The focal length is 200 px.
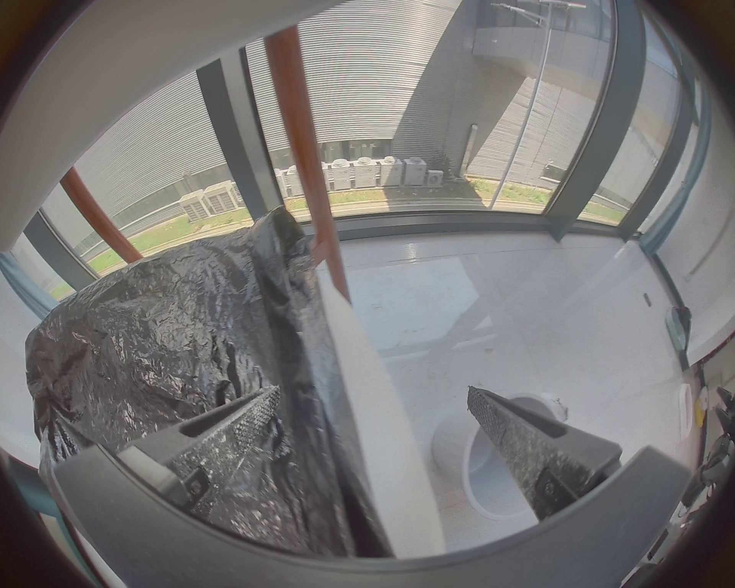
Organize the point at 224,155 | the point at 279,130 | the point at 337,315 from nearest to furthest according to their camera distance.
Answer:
the point at 337,315 → the point at 224,155 → the point at 279,130

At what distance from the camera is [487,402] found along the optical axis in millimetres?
71

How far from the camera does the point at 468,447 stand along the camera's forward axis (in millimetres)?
239

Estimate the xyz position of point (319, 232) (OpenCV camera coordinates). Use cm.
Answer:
(-5.7, -7.6, 23.1)

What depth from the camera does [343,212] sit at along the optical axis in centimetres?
78.8

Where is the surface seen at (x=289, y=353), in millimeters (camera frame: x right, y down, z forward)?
(-51, 38, 124)

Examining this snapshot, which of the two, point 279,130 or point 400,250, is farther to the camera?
point 400,250

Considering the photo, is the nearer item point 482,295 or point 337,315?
point 337,315

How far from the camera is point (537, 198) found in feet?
2.704

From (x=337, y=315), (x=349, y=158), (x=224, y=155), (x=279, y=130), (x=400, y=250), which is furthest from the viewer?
(x=400, y=250)

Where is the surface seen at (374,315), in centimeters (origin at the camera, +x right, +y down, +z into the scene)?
(2.4, 6.4, 62.5)

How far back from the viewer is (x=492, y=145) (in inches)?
23.35

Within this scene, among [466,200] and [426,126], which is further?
[466,200]

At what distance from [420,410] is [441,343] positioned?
206mm

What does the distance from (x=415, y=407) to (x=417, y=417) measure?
2.6cm

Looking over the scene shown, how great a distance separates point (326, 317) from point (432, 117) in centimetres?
75.2

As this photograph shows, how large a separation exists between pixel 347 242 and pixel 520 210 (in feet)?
3.182

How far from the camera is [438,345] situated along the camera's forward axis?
0.572 meters

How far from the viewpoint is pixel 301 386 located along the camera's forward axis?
11.2 cm

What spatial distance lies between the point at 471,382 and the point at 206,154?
1.068 m

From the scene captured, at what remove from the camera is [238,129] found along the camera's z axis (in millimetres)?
332

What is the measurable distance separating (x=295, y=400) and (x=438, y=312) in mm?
592

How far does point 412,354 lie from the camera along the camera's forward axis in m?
0.559
